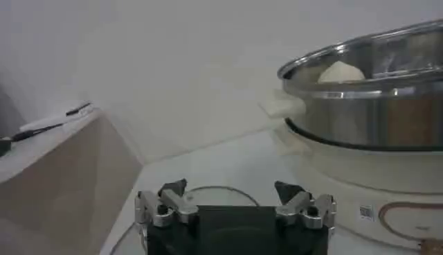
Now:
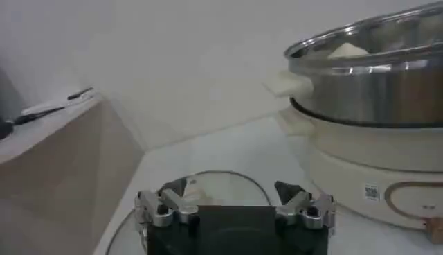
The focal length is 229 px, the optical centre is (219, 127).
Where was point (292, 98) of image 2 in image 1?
[287, 118]
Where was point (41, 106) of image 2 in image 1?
[40, 122]
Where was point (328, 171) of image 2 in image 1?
[323, 189]
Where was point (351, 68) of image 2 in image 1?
[343, 92]
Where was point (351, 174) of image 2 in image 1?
[346, 193]
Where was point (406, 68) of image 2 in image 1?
[395, 94]
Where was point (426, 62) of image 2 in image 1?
[413, 88]
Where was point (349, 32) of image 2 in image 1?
[341, 50]
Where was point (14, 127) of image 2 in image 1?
[12, 144]
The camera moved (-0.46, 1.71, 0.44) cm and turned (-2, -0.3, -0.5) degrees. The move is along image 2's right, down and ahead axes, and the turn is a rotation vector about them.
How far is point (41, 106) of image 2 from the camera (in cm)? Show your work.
Same point in image 1: (40, 122)
Lens distortion: small
Corrected for the turn = (40, 122) rotated by (2, 0.3, 0.5) degrees = (42, 112)
Disparity in y = 112 - 106 = 6 px, too small to triangulate
Depth by eye ≈ 59.2 cm
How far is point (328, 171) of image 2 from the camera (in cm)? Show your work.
Same point in image 1: (323, 189)
Lens distortion: small
Corrected for the turn = (323, 189) rotated by (2, 0.3, 0.5) degrees = (323, 182)
Disparity in y = 182 - 171 = 11 px
Pixels from centre = 182 - 127 = 55 px
Depth = (focal length × move down - pixels from centre × move ahead) / disparity = (229 × 1.71 - 55 × 0.44) / 11 = (391.59 - 24.2) / 11 = 367.39 / 11 = 33.4 cm
